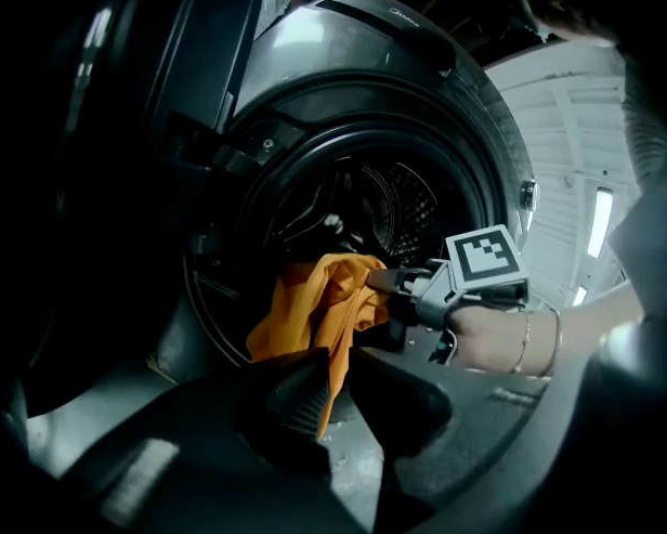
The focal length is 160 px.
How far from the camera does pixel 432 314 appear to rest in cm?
13.3

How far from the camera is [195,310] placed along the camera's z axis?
0.546ft

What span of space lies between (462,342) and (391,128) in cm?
22.7

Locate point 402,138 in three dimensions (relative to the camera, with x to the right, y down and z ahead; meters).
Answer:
(0.073, -0.138, 0.140)

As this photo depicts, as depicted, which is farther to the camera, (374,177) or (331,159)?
(374,177)

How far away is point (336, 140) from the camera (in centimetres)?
13.4

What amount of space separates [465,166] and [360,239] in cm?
50.5

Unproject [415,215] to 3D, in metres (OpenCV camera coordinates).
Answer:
(0.276, -0.176, 0.503)

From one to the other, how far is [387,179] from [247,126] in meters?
0.568

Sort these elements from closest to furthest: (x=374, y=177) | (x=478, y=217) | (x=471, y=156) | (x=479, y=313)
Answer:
(x=479, y=313)
(x=471, y=156)
(x=478, y=217)
(x=374, y=177)

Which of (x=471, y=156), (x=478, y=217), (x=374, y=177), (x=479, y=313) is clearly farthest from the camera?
(x=374, y=177)

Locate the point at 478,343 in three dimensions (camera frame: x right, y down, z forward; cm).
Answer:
(13.4, 7.2, 11.2)

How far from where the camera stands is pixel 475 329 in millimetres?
116

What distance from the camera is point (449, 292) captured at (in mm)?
125

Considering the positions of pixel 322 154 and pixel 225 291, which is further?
pixel 225 291

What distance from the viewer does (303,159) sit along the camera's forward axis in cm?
13.9

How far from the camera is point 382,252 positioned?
67.1cm

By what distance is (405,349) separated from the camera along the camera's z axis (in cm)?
14.8

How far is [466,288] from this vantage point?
4.55 inches

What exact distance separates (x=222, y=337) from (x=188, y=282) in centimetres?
9.2

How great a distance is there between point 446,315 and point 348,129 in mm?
198

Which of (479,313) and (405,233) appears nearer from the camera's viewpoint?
(479,313)
